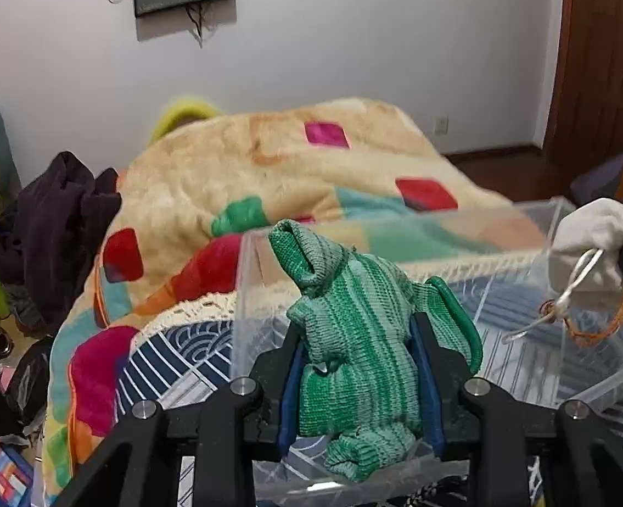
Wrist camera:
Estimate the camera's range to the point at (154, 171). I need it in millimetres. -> Close to 613 millimetres.
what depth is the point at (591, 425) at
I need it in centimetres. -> I'd estimate 5.0 centimetres.
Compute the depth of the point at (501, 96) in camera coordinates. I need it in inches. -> The depth is 63.5 inches.
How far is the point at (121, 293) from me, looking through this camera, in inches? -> 18.8 inches, roughly.
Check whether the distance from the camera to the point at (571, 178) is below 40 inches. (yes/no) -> no
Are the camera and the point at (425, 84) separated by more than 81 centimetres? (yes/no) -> yes
